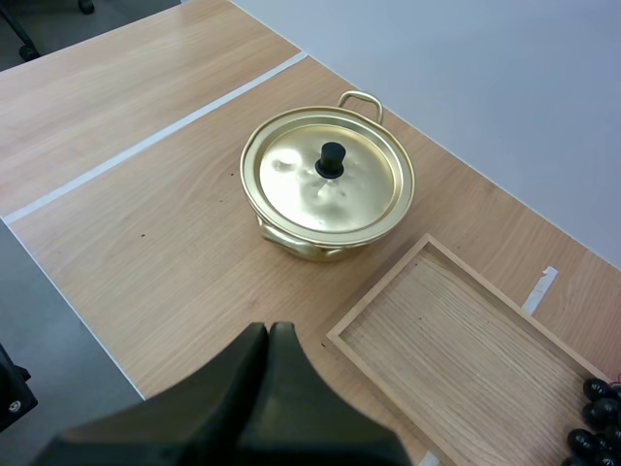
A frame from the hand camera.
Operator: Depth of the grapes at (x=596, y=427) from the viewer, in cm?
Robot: 31.9 centimeters
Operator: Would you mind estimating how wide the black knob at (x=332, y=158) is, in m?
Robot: 0.022 meters
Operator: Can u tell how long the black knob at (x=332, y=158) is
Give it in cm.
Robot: 3.4 centimeters
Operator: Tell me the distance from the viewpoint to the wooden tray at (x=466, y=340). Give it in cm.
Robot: 36.1 centimeters
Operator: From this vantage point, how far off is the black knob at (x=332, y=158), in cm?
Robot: 34.0 centimeters
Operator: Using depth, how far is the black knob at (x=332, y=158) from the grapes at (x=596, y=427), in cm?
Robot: 32.4 centimeters
